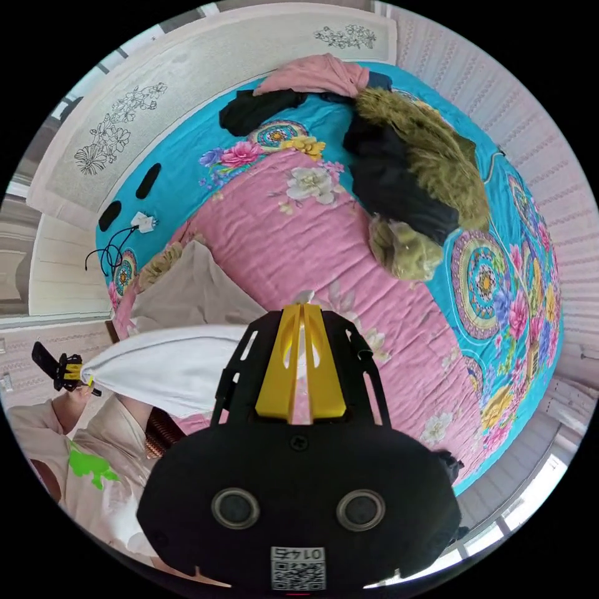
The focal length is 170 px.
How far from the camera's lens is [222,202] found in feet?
1.261

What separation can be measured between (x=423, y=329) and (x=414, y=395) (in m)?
0.176

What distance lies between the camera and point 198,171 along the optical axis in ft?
1.276

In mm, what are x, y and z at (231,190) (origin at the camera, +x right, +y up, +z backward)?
(-183, 304, -382)

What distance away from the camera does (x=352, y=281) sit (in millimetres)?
369

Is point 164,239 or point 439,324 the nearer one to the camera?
point 439,324

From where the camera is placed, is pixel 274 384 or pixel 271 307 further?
pixel 271 307

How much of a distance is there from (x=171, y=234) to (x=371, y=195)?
0.547 metres

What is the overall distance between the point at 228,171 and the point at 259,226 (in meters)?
0.225

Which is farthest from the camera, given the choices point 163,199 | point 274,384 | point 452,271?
point 163,199

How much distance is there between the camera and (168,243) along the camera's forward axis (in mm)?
407

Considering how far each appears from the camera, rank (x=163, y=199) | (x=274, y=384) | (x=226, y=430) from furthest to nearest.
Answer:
1. (x=163, y=199)
2. (x=274, y=384)
3. (x=226, y=430)

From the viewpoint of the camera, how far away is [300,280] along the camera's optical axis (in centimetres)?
37.5

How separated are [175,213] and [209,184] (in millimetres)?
137

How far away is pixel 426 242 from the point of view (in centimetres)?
26.2

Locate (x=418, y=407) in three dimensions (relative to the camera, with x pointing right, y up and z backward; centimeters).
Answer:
(32.0, -27.5, -36.2)

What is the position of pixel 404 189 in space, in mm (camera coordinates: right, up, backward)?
(208, 233, -268)

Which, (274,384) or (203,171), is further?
(203,171)

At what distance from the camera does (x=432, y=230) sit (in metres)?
0.261

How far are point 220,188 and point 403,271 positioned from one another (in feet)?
1.631

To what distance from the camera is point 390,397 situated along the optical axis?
0.367 meters

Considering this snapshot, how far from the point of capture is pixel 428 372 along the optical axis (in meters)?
0.359

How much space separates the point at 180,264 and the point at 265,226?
0.257m
